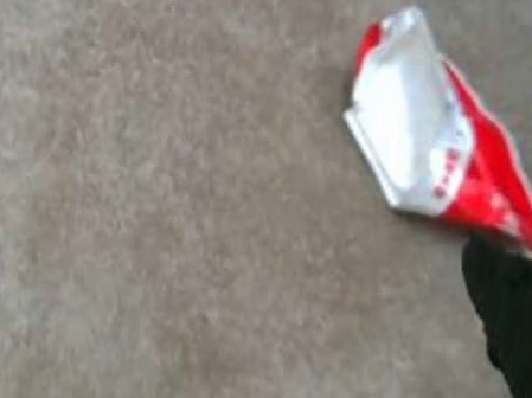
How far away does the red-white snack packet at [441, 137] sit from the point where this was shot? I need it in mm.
approximately 361 mm
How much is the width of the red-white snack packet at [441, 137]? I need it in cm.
approximately 9.8 cm
